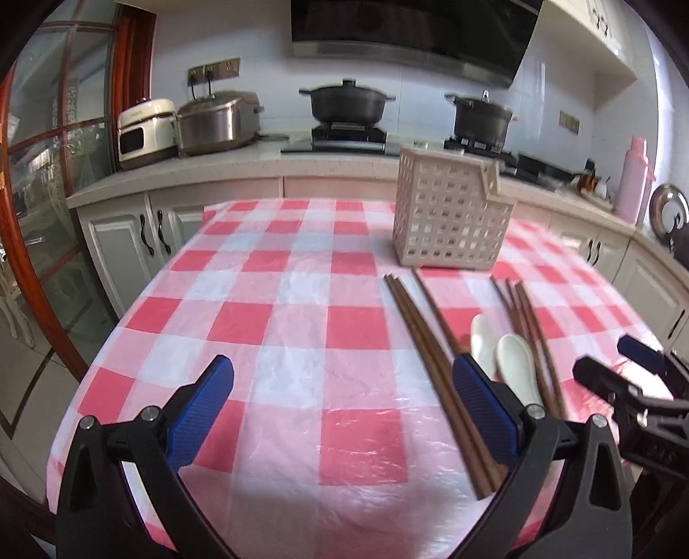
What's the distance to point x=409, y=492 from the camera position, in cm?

12.3 cm.

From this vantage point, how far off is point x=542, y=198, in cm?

52.9 cm.

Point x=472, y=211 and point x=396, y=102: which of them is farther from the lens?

Point x=396, y=102.

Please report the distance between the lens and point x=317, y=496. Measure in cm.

12.0 cm.

